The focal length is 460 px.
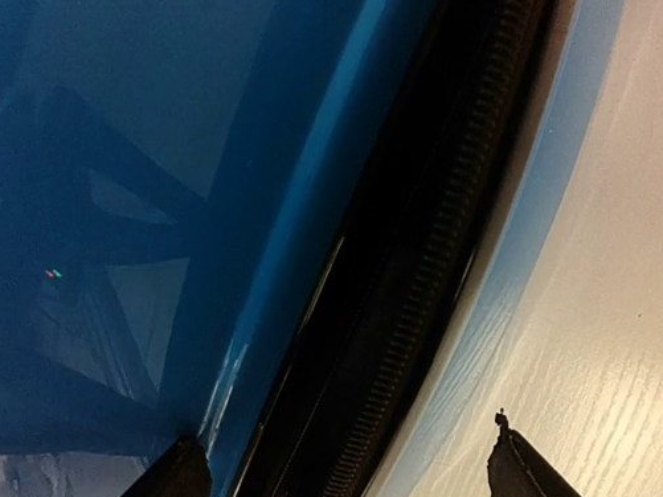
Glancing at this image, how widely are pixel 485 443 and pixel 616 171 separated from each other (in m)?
0.135

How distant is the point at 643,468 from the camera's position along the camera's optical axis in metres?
0.143

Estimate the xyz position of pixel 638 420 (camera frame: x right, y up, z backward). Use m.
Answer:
(0.123, -0.071, -0.146)

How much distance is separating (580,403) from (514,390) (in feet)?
0.101

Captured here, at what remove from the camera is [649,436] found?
0.143m

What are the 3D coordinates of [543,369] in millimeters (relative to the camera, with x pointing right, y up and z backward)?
(89, -52, -174)

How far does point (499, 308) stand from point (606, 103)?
0.319 ft

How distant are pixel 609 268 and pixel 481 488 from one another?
0.401 feet

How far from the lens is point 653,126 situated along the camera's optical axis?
13.8 centimetres

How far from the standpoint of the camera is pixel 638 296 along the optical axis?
5.79 inches

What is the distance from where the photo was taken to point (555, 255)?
169mm

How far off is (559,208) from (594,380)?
0.238ft

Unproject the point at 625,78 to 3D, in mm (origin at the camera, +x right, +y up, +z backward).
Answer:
(115, 66, -143)

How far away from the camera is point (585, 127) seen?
0.157 metres

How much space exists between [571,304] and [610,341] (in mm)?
23

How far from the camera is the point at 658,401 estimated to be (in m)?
0.141

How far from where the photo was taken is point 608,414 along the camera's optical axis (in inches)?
6.10

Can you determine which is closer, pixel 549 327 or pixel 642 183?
pixel 642 183

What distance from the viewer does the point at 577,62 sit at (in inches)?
6.13

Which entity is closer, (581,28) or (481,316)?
(581,28)

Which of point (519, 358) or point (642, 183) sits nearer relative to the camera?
point (642, 183)
